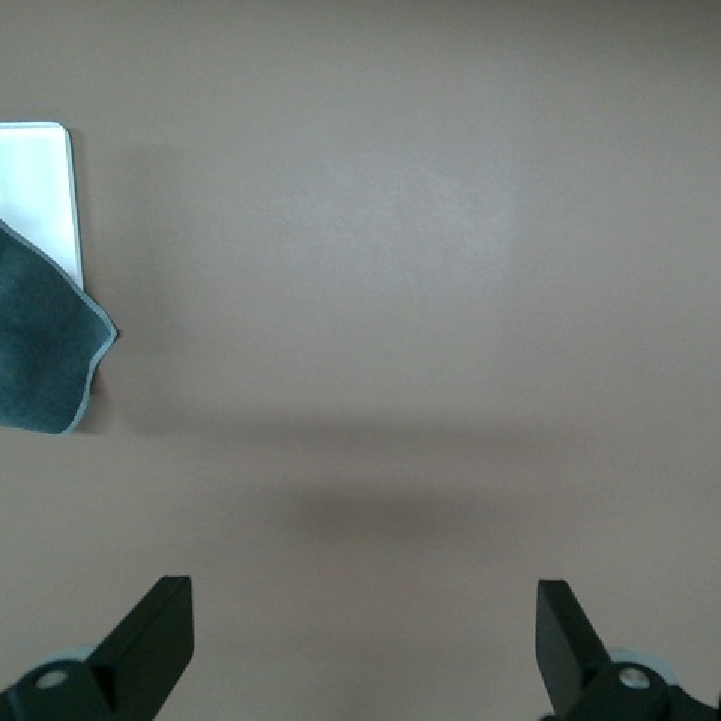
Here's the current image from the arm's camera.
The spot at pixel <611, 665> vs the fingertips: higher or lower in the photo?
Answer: The spot at pixel <611, 665> is lower in the photo.
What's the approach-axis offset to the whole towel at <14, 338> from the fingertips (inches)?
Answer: 10.9 in ahead.
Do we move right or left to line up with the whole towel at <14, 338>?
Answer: Left for the whole towel at <14, 338>.
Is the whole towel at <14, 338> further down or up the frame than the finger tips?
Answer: The whole towel at <14, 338> is further up in the frame.
